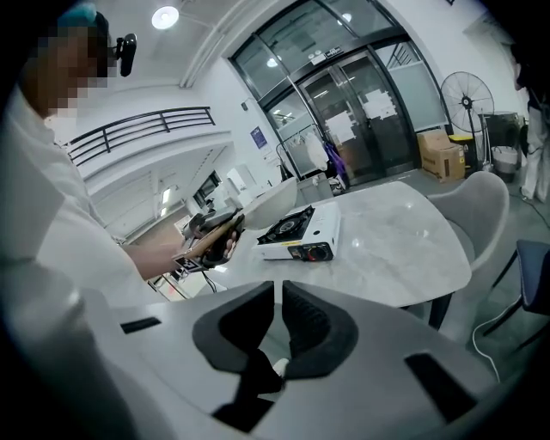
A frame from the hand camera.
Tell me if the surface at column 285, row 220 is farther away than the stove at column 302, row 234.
yes
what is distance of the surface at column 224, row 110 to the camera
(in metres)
2.664 metres from the camera.
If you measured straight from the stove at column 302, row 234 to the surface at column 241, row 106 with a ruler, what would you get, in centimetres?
337.6 centimetres or so.
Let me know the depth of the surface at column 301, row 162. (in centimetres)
Depth: 287.0 centimetres.
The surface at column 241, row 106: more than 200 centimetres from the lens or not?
yes
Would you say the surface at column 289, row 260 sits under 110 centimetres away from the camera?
yes
